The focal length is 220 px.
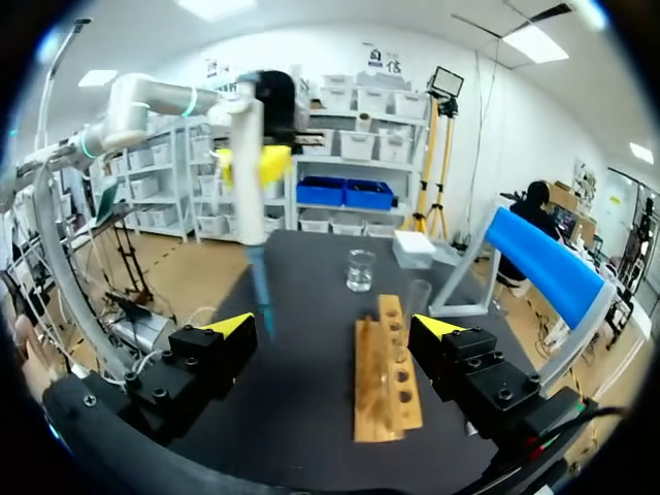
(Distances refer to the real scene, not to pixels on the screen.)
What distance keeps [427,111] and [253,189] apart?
1.959 m

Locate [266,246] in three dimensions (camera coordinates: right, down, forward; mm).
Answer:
(-224, 20, 697)

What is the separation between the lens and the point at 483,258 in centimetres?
233.2

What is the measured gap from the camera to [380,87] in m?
1.848

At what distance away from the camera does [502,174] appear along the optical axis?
208.9 cm

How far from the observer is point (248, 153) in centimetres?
14.8

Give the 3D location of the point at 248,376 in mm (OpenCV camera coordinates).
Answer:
(-141, 223, 285)

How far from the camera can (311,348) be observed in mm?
359

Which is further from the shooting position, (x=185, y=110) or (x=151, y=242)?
(x=151, y=242)

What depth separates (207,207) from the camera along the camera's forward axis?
2.384 m

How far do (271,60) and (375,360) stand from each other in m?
2.779

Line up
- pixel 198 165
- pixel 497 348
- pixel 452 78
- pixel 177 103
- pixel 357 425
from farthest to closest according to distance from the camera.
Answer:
pixel 198 165 → pixel 452 78 → pixel 177 103 → pixel 497 348 → pixel 357 425

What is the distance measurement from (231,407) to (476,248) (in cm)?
50.7

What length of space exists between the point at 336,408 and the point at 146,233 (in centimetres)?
355.6

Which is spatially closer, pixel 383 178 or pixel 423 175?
pixel 423 175

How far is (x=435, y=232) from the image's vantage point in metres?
2.434

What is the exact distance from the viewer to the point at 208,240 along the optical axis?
7.534 ft

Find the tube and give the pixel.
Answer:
(417, 297)
